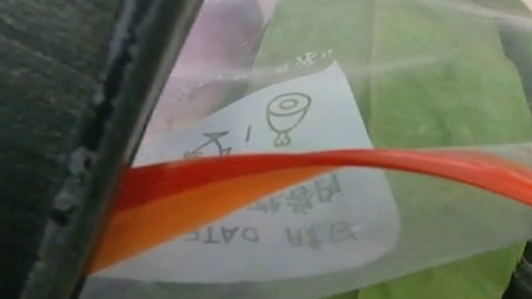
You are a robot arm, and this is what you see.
Prompt: Looking at the image, how far left or right of the fingertips is the white label @ x=334, y=222? In m, please. Count right as positive.
Response: +0.008

